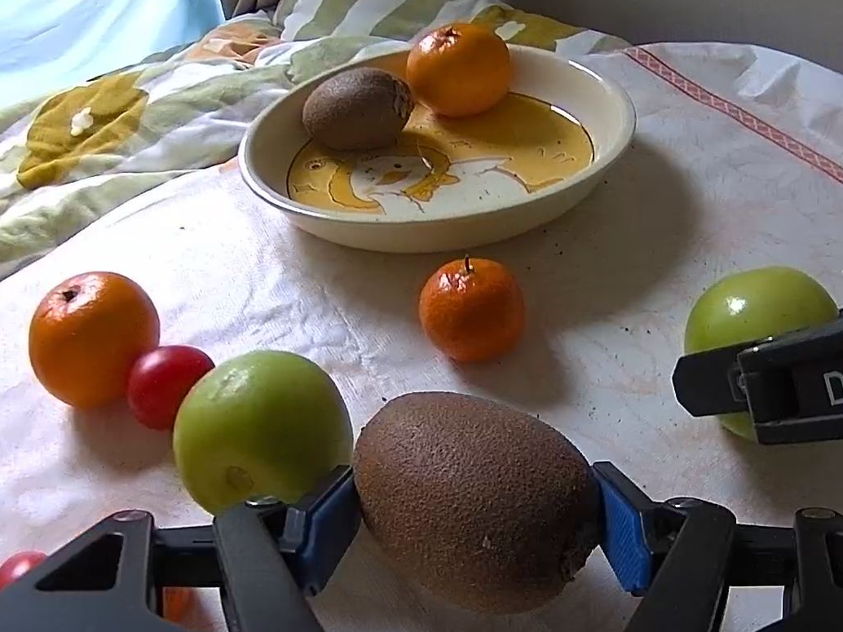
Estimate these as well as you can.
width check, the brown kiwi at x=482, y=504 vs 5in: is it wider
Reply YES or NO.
NO
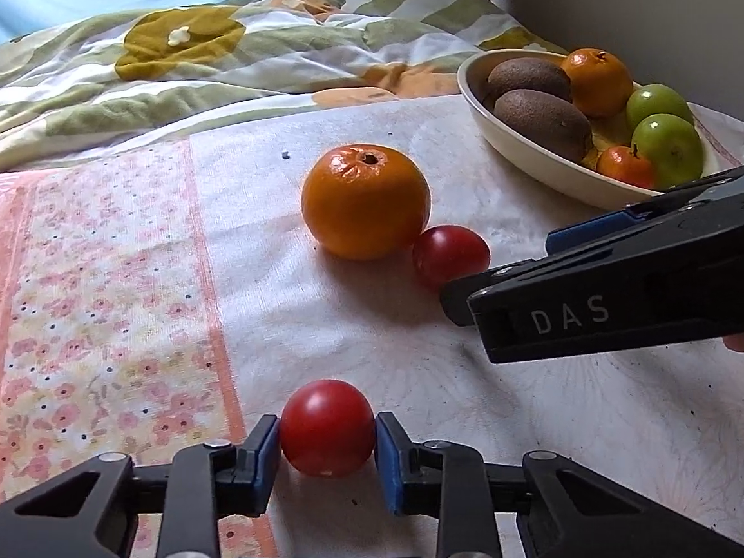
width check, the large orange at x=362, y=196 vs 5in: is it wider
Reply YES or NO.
NO
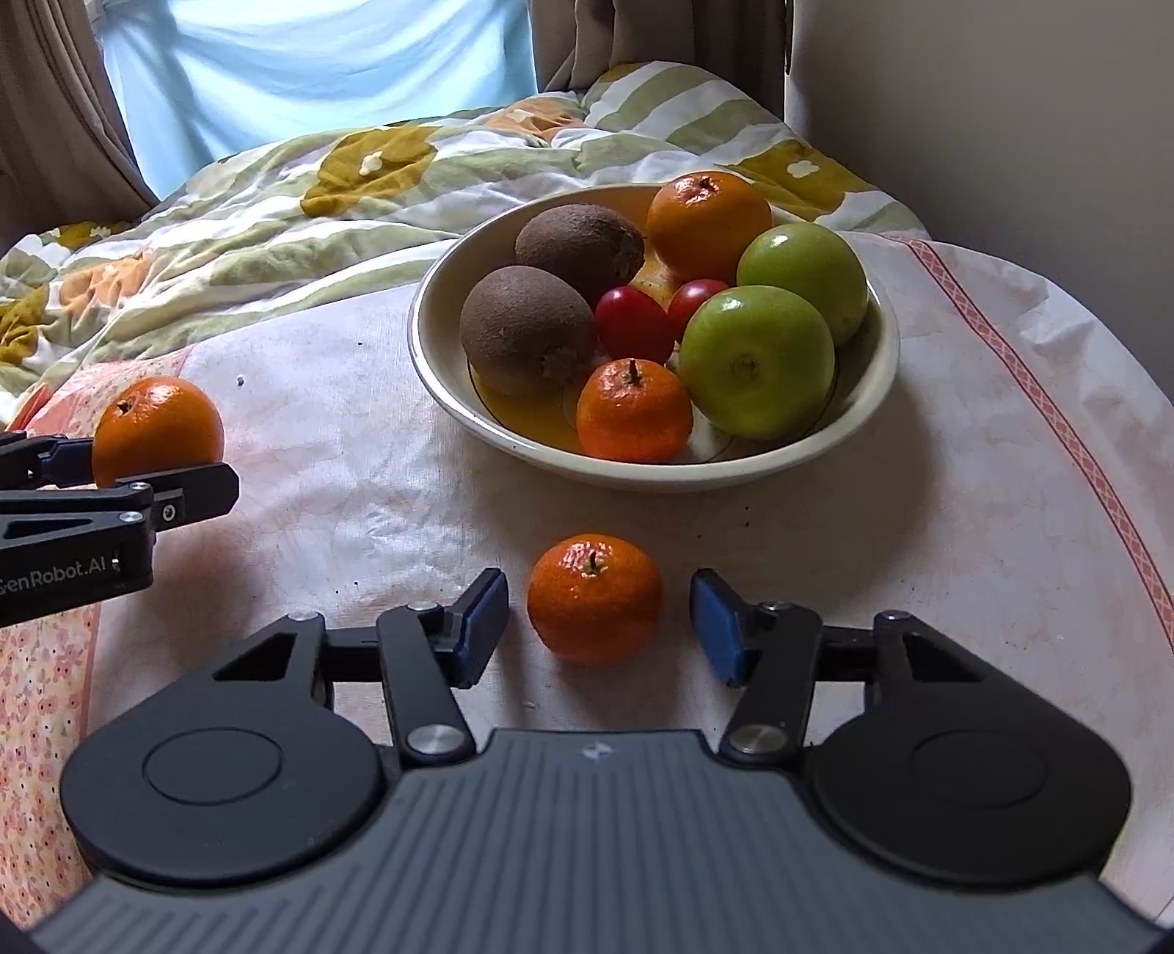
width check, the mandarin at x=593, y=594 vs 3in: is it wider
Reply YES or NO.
NO
